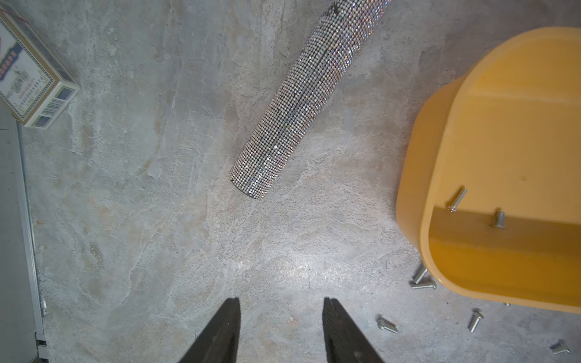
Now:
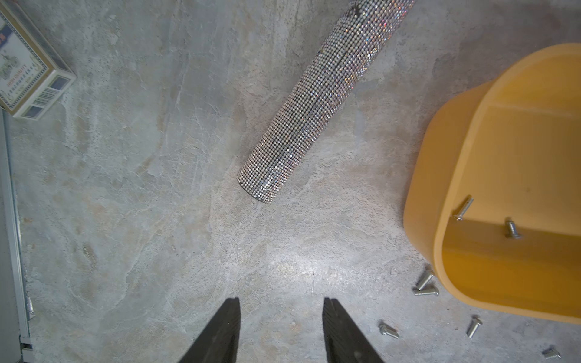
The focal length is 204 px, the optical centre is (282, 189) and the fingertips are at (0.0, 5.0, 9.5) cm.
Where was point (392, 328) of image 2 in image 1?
[390, 323]
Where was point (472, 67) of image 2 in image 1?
[458, 57]
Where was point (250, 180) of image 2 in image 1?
[240, 177]
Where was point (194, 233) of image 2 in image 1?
[192, 231]
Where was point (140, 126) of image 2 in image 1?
[139, 130]
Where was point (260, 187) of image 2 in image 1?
[251, 183]
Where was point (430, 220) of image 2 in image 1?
[417, 212]
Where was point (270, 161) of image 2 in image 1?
[258, 158]
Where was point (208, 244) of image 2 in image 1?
[206, 241]
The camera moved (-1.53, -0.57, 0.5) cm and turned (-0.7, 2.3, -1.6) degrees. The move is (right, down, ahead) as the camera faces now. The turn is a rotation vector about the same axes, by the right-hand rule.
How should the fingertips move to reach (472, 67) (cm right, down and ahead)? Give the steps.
Same point in image 1: (458, 57)
Lens distortion: small
Corrected for the turn = (458, 57) rotated by (0.7, -2.3, 1.6) degrees = (449, 63)
Shift in x = 449 - 472 = -23 px
Pixels from centre = 449 - 282 = 167 px
Depth = (focal length * move right - pixels from centre * move ahead) / shift = (204 * (-1.53) - 167 * 0.5) / (-23) = (-312.12 - 83.5) / (-23) = -395.62 / (-23) = 17.2 cm
Right of the camera: about 16.0 cm
Down from the camera: about -9.7 cm
Offset = (right, down, depth) - fingertips = (16.0, -9.7, 17.2) - (0.0, 5.0, 9.5) = (16.0, -14.7, 7.7) cm
Would closing now pinch that exact spot? no
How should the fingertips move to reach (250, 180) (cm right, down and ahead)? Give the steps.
Same point in image 1: (240, 177)
Lens distortion: small
Corrected for the turn = (240, 177) rotated by (0.7, -2.3, 1.6) degrees = (232, 173)
Shift in x = 232 - 250 = -18 px
Pixels from centre = 232 - 282 = -50 px
Depth = (focal length * move right - pixels from centre * move ahead) / shift = (204 * (-1.53) - (-50) * 0.5) / (-18) = (-312.12 - (-25)) / (-18) = -287.12 / (-18) = 16.0 cm
Right of the camera = (x - centre x) * depth / focal length = (250 - 282) * 16.0 / 204 = -2.5 cm
Down from the camera = (y - centre y) * depth / focal length = (180 - 189) * 16.0 / 204 = -0.7 cm
Offset = (right, down, depth) - fingertips = (-2.5, -0.7, 16.0) - (0.0, 5.0, 9.5) = (-2.5, -5.7, 6.5) cm
Would closing now pinch that exact spot? no
